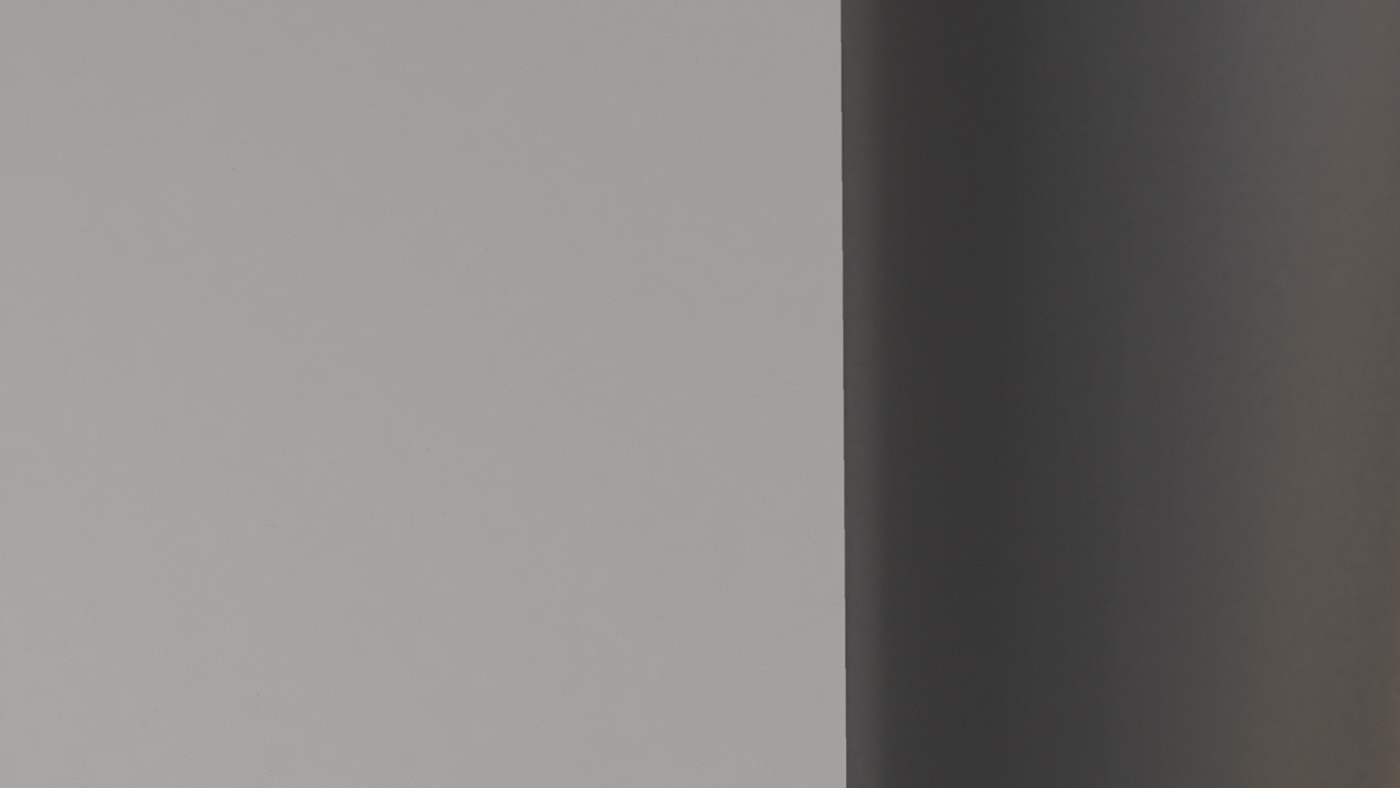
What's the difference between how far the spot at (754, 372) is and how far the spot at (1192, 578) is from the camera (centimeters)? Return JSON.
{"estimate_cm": 215}

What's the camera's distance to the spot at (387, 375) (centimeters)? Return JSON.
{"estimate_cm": 255}

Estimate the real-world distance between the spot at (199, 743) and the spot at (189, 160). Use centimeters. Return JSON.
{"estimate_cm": 63}

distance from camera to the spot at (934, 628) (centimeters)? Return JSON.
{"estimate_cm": 42}

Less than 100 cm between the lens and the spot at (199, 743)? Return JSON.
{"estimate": false}

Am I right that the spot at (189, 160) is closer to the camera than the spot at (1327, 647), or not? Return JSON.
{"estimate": false}

